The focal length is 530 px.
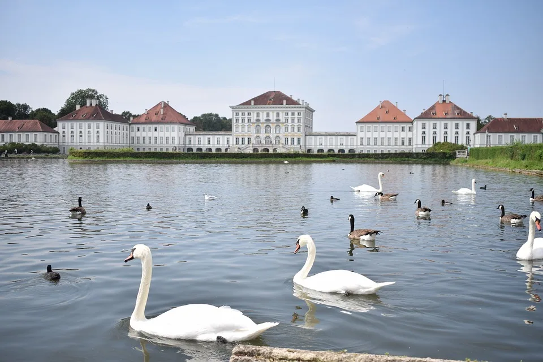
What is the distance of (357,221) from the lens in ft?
55.8

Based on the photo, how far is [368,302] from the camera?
25.5ft

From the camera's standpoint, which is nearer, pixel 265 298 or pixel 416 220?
pixel 265 298

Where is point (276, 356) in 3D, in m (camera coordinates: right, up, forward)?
(0.04, -1.49, 4.52)

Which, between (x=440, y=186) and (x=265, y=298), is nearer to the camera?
(x=265, y=298)

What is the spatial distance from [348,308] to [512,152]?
49277 millimetres

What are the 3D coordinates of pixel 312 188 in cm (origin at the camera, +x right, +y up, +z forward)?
(238, -41, 3083)

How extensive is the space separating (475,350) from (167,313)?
141 inches

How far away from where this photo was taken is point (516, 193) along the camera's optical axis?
25797 millimetres

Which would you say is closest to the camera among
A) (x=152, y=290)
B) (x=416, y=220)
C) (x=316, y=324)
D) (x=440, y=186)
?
(x=316, y=324)

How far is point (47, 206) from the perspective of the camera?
65.4 ft

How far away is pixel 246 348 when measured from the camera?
470cm

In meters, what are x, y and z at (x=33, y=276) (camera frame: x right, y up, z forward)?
(-4.12, -1.65, 9.23)

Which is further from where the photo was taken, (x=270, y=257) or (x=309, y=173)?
(x=309, y=173)

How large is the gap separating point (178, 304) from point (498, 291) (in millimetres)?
4947

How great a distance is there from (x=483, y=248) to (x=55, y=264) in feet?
29.7

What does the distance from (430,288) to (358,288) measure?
4.63 feet

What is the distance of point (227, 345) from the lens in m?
5.99

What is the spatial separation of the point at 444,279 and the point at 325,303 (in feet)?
8.50

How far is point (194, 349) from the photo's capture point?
234 inches

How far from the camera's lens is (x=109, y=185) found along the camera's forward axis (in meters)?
31.2

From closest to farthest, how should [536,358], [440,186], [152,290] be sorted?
[536,358] < [152,290] < [440,186]

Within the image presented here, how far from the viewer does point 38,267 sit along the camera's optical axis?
9.89 m
